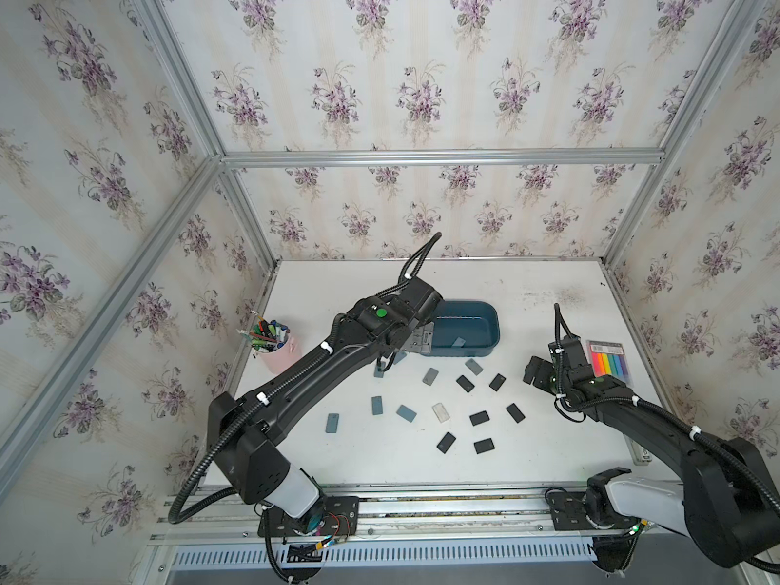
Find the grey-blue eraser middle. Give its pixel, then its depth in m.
(407, 414), 0.881 m
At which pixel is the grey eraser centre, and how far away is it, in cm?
(431, 374), 95.0 cm
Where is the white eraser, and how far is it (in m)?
(438, 409), 0.885 m
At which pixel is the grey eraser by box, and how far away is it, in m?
(473, 367), 0.964 m
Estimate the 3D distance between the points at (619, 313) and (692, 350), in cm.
22.5
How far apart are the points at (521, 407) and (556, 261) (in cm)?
57.7
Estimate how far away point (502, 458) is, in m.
0.819
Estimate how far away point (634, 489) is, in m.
0.585
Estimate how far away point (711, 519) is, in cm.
42.1
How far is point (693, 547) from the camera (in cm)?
70.7
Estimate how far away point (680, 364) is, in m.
0.944
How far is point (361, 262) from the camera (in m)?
1.237
